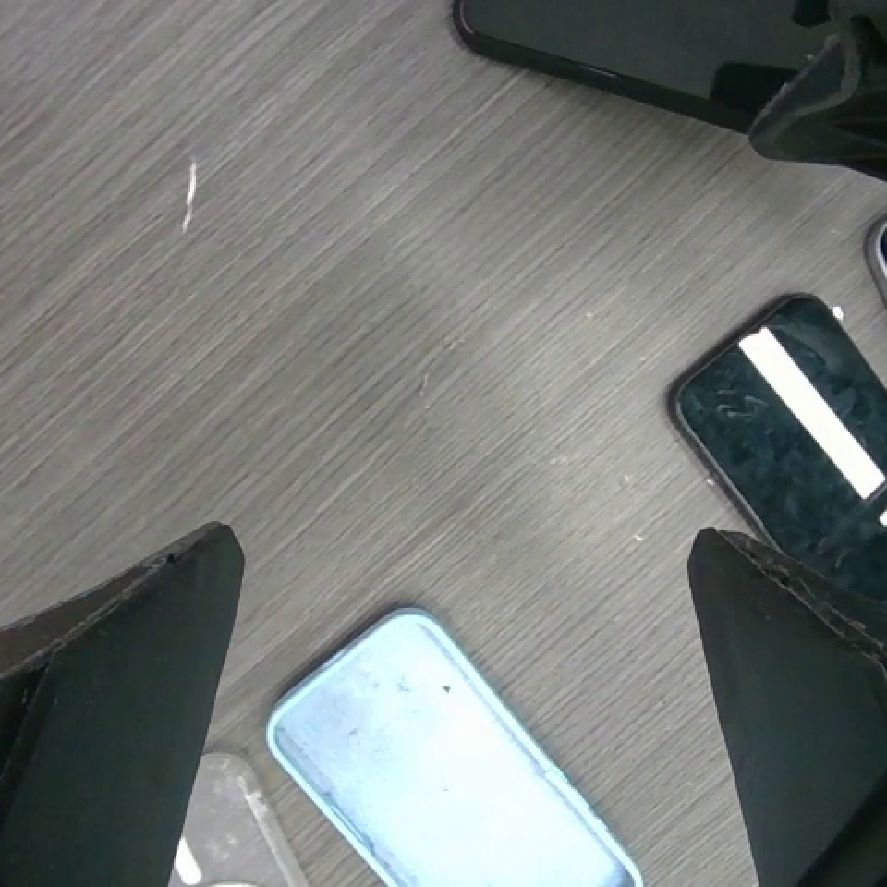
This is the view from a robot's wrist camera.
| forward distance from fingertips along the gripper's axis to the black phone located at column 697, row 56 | 20.3 centimeters |
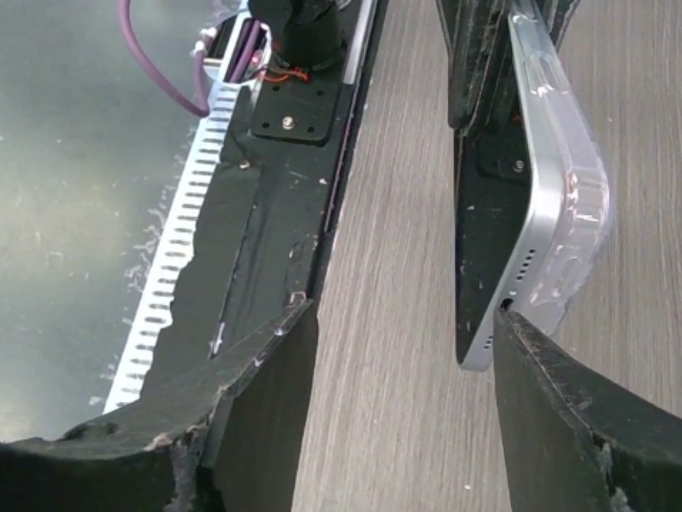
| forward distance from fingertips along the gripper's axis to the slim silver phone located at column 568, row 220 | 1.0 centimeters |
